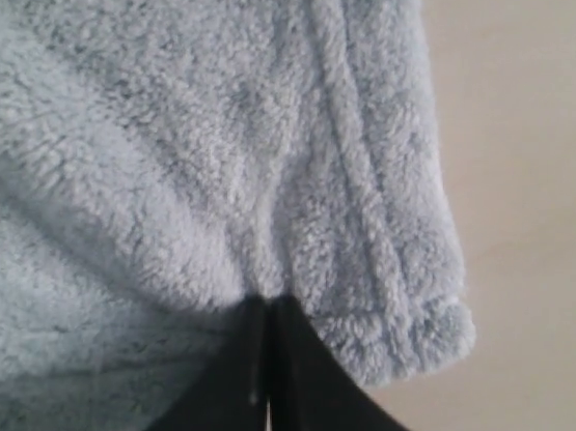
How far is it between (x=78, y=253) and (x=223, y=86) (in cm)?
4.4

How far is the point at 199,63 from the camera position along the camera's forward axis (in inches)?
3.92

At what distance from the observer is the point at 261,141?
105mm

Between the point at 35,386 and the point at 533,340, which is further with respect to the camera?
the point at 533,340

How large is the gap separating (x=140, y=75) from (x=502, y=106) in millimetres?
82

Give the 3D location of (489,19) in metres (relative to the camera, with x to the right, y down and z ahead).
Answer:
(0.045, -0.044, 0.115)

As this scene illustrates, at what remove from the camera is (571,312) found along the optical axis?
0.14 m

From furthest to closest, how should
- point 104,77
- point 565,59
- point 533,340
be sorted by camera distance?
point 533,340
point 565,59
point 104,77

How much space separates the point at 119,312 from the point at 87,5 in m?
0.06

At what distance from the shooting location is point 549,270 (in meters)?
0.14

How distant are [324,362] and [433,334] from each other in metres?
0.04

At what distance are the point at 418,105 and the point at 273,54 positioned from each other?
0.03m

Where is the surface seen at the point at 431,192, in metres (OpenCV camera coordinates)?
(0.031, -0.005, 0.113)

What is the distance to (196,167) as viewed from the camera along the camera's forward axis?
0.338 feet

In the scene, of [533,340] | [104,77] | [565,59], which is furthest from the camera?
[533,340]

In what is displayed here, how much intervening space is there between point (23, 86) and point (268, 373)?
7.1 cm

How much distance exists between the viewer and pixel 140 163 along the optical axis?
0.330 feet

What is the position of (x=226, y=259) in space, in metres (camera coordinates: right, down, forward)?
(-0.013, 0.009, 0.109)

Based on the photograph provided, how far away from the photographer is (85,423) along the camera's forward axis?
0.11 m

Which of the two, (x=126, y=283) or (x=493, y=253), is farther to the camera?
(x=493, y=253)

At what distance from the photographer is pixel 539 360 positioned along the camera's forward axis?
144 mm

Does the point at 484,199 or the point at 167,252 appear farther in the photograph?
the point at 484,199

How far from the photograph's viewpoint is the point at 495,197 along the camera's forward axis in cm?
12.8
